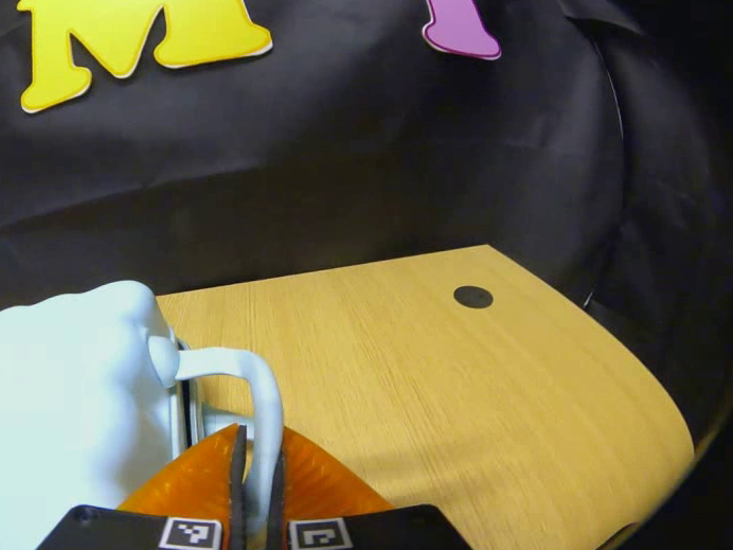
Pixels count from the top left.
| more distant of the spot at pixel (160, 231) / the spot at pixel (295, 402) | the spot at pixel (160, 231) |
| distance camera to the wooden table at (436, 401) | 28.0 cm |
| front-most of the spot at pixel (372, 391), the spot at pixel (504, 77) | the spot at pixel (372, 391) |
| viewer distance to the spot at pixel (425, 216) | 51.8 cm |
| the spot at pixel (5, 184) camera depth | 24.8 cm |
